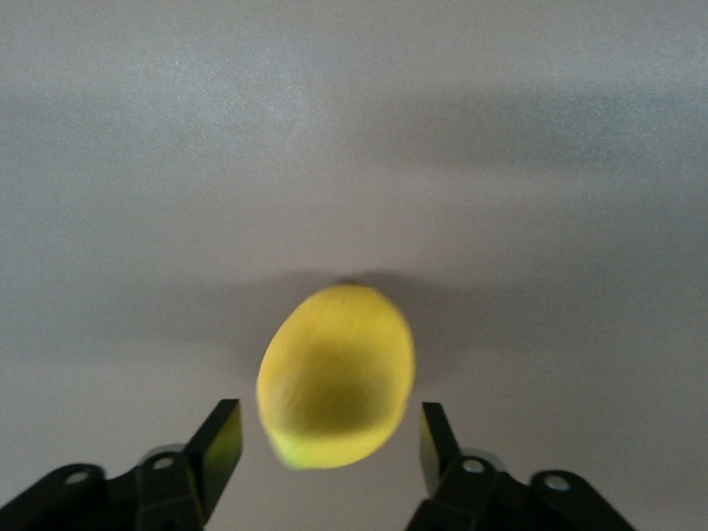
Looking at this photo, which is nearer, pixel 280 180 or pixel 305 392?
pixel 305 392

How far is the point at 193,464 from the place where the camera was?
117mm

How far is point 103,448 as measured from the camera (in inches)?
11.10

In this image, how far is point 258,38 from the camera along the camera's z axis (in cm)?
19.3

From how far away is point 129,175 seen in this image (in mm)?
218

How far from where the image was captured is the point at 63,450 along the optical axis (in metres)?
0.284

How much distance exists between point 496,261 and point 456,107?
7.9cm

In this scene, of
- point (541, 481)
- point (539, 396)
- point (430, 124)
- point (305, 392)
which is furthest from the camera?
point (539, 396)

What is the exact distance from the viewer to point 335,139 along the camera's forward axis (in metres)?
0.207

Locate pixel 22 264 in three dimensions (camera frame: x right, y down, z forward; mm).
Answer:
(-188, -3, 239)

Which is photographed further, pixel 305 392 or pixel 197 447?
pixel 305 392

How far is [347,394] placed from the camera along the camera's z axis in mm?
178

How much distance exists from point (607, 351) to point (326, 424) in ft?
0.539

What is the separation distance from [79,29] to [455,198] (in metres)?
0.193

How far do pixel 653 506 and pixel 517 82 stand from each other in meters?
0.274

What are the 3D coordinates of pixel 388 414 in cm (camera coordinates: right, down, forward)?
(1.4, 6.3, 18.7)

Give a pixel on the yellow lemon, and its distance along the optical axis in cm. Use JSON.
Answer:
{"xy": [337, 375], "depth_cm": 17.9}

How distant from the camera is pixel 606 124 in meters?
0.197
